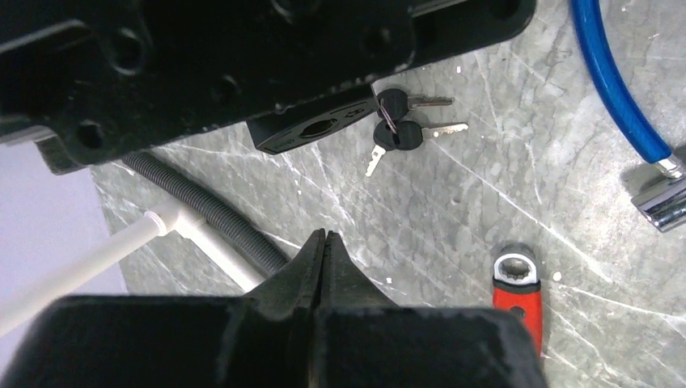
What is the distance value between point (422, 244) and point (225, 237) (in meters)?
0.228

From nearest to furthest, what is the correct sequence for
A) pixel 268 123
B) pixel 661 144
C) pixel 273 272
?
pixel 268 123 < pixel 661 144 < pixel 273 272

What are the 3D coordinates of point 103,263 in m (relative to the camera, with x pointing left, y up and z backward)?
(0.231, -0.066, -0.336)

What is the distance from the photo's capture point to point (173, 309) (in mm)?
34

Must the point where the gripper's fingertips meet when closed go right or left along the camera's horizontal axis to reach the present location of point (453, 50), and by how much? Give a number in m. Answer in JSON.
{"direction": "right", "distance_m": 0.024}

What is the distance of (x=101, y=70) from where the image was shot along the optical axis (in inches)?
1.79

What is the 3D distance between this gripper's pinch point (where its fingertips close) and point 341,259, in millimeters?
42

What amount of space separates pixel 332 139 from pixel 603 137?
188 mm

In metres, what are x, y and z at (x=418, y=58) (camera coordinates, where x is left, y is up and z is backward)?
(-0.012, 0.022, -0.055)

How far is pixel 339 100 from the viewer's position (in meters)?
0.112

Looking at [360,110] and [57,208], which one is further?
[57,208]

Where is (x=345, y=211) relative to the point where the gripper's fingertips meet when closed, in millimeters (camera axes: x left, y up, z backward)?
(-10, 3, -177)

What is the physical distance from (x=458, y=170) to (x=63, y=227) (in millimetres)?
546

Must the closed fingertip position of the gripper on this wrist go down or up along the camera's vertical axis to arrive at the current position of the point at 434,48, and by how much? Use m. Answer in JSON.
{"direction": "up", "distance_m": 0.041}

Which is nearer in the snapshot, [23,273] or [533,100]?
[533,100]

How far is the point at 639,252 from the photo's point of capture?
231 mm

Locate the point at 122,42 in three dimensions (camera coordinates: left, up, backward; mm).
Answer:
(26, 18, -41)

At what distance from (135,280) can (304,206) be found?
433 millimetres

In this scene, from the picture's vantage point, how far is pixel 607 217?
0.230 m

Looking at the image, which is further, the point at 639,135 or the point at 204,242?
the point at 204,242

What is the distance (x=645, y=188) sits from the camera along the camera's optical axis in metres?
0.213

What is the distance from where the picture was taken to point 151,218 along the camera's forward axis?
15.08 inches

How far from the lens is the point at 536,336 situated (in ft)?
0.922

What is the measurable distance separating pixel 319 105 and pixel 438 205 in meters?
0.192

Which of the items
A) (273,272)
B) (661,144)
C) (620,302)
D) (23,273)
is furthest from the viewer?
(23,273)

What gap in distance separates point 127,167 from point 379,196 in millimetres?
348

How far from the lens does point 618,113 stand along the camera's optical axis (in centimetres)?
19.4
